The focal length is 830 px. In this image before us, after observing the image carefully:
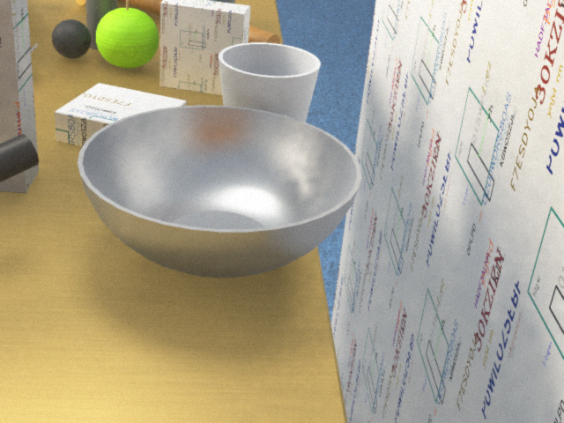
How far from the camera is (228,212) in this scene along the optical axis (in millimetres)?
603

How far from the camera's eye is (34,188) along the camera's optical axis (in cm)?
62.0

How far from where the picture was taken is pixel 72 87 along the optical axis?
0.797m

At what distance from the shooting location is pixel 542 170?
549mm

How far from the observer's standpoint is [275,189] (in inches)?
24.11

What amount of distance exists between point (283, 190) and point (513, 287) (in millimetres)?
180

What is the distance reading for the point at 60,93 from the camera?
0.781 m

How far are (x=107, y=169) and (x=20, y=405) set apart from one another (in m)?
0.196

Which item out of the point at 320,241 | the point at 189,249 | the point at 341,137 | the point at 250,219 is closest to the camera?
the point at 189,249

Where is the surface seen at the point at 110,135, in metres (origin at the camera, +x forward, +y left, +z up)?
(0.575, 0.119, 0.053)

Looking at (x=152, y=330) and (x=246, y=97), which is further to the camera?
(x=246, y=97)

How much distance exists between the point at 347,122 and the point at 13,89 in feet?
7.112

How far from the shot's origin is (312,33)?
137.70 inches

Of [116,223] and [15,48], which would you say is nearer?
[116,223]

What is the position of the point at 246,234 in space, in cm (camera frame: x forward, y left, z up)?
(46.7, 2.0, -1.3)

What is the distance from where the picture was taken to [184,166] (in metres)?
0.617

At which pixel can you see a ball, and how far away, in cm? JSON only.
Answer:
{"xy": [71, 39], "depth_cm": 84.1}

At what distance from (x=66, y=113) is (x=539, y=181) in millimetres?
375
